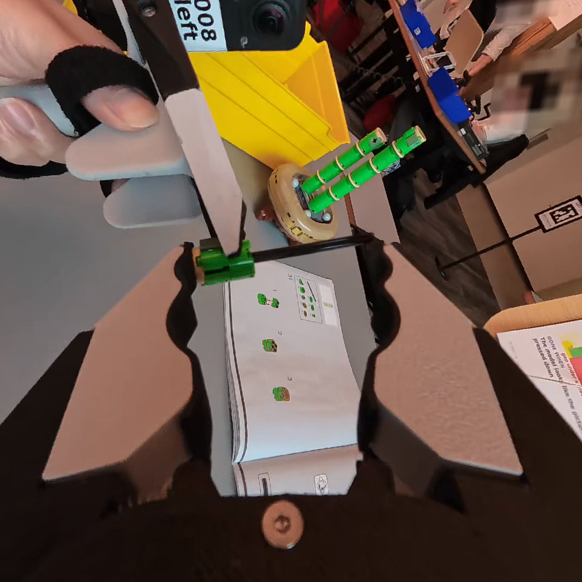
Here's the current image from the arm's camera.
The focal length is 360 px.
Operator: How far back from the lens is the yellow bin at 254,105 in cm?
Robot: About 37.2 centimetres.
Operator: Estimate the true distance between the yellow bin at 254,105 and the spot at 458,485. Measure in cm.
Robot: Around 39.3 centimetres, point to point.
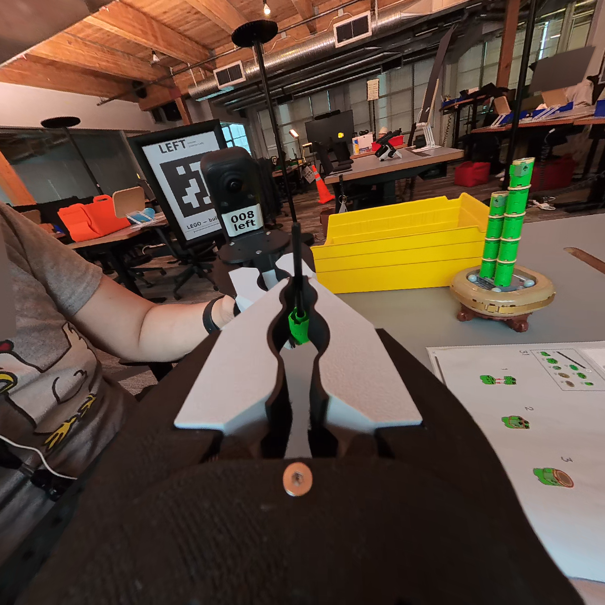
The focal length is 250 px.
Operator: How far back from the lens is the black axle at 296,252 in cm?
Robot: About 13.2 centimetres.
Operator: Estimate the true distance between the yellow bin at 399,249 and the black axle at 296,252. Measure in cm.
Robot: Around 31.1 centimetres, point to point.
